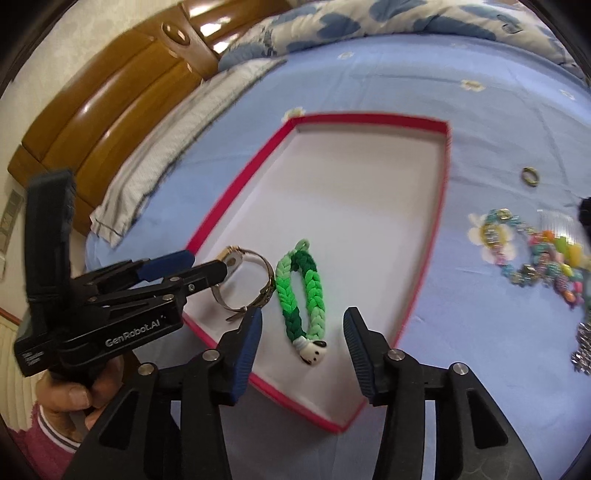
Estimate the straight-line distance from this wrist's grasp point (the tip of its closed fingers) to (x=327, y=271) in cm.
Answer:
5.9

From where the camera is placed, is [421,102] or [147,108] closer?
[421,102]

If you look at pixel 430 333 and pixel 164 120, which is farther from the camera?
pixel 164 120

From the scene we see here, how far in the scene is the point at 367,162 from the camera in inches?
8.74

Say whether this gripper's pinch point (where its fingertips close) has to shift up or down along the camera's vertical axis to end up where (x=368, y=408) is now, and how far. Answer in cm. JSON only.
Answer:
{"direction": "down", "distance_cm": 6.3}

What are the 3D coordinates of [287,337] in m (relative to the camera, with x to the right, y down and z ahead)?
(-0.009, 0.063, 0.164)

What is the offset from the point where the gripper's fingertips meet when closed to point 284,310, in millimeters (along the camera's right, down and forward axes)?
(-12, 5, 33)

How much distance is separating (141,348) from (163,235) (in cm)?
17.7

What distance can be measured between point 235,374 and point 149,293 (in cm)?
8.0

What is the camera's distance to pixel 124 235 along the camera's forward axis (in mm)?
393

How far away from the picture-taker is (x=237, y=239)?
0.776 ft

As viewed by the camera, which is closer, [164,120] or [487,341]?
[487,341]

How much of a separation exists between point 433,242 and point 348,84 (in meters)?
0.358

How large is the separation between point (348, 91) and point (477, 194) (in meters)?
0.285

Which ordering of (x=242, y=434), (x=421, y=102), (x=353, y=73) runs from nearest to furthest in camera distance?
1. (x=242, y=434)
2. (x=421, y=102)
3. (x=353, y=73)

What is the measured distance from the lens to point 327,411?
125 millimetres

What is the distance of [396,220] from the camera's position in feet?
0.583

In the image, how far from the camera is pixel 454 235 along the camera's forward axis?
0.151 meters

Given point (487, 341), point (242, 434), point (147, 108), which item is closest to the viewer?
point (487, 341)

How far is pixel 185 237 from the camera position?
11.09 inches

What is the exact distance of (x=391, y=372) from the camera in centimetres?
6.9

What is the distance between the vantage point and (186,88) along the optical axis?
0.694 metres

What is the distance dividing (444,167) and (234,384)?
22.7 cm

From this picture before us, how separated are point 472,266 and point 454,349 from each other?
0.063 m

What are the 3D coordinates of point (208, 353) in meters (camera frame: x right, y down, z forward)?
(-0.035, 0.038, 0.075)

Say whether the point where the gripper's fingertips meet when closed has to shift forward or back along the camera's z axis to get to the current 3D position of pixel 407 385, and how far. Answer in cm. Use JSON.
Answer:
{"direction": "back", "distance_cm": 7.1}

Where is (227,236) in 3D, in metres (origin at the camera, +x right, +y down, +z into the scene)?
(-0.081, -0.019, 0.245)
